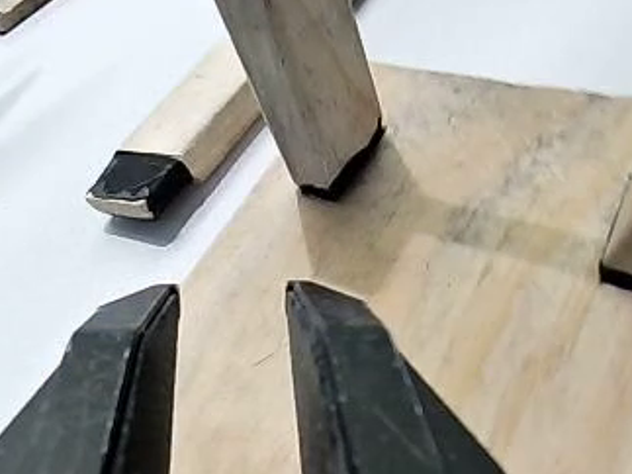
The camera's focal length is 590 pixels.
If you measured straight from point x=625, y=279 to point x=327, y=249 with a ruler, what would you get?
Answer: Approximately 8 cm
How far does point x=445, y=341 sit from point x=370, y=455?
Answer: Approximately 10 cm
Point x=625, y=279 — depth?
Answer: Approximately 16 cm
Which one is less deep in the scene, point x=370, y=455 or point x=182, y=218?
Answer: Point x=370, y=455
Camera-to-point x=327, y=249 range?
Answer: Approximately 18 cm
